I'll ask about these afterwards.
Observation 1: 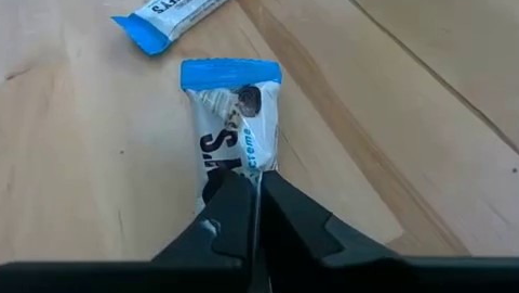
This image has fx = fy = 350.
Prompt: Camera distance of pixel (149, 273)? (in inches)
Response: 1.3

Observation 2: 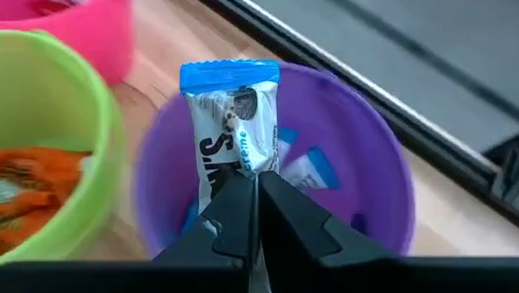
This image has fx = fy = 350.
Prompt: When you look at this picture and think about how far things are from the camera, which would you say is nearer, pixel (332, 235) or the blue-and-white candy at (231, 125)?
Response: pixel (332, 235)

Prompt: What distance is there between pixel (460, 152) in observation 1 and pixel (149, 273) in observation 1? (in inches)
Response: 3.8

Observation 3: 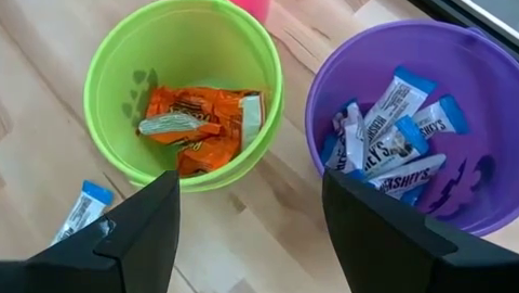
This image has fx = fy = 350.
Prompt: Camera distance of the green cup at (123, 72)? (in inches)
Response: 11.3

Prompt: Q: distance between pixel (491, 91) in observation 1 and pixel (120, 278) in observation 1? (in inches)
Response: 4.6

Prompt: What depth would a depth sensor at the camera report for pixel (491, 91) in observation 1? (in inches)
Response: 4.4

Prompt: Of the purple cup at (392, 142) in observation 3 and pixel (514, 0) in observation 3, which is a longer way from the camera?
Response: pixel (514, 0) in observation 3

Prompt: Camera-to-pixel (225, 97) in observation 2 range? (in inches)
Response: 4.2

